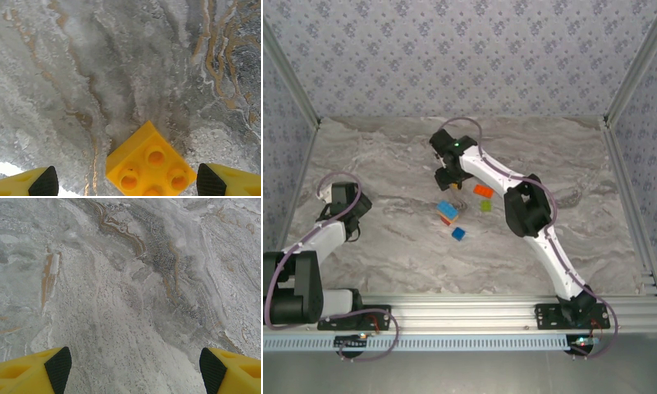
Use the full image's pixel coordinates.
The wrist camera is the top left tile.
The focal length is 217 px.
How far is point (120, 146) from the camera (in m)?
0.116
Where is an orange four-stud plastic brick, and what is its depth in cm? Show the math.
Position in the image: (148, 175)
Opposite edges: (123, 193), (173, 149)
Apparent size = sqrt((173 - 123)^2 + (193 - 149)^2) = 67 px
Real size ≈ 3.2 cm
Distance = focal length * real size / apparent size = 217 * 3.2 / 67 = 10.4 cm
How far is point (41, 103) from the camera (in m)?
0.111
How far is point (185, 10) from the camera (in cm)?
10.8
